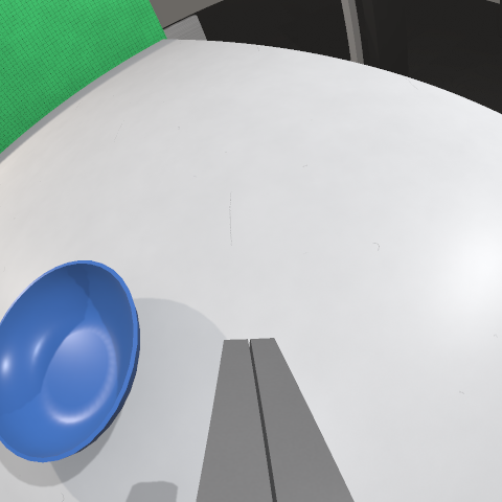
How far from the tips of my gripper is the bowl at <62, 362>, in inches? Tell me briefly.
About 7.4 in straight-line.
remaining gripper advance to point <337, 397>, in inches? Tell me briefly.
About 1.3 in.
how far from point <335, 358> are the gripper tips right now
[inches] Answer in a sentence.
It measures 3.6 in.
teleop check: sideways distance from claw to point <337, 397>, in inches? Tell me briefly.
2.2 in to the right, approximately.
